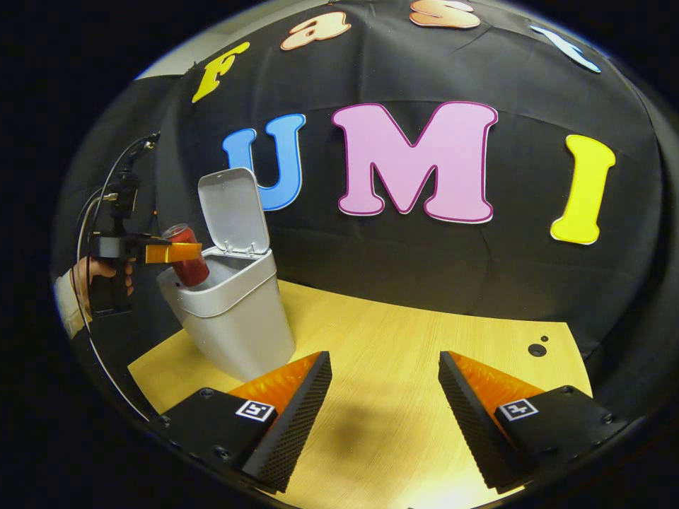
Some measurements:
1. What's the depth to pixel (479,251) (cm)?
46.6 centimeters
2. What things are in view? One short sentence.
A grey bin with an open lid, a red can, a hand holding a gripper, colourful letters on a black cloth, a wooden table and two gripper fingers are in view.
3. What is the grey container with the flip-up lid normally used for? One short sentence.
It is normally used for holding rubbish.
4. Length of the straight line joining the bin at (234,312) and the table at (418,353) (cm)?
43.2 centimeters
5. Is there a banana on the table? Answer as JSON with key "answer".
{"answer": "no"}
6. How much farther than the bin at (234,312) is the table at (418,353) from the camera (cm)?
13.1 centimeters
